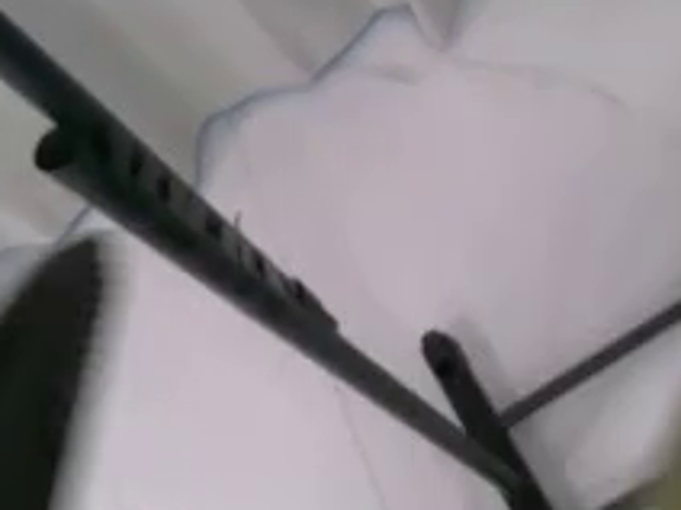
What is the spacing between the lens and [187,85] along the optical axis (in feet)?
4.57

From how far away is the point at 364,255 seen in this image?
4.187 ft

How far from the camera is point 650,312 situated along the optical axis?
3.608 feet

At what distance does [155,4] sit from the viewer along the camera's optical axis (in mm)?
1278

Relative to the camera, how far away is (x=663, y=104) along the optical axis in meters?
1.20

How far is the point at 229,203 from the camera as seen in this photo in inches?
54.80

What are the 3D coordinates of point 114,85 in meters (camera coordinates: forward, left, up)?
(1.296, 0.279, 0.208)

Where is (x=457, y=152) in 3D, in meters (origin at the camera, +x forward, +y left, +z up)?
(1.282, -0.142, 0.124)

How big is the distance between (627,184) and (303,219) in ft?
1.33

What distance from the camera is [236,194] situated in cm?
139.9

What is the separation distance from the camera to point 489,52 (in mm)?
1327

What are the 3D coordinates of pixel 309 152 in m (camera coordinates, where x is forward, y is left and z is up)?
(1.378, 0.041, 0.133)

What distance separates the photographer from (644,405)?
3.473 feet

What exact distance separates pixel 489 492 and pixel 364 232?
36.3 centimetres
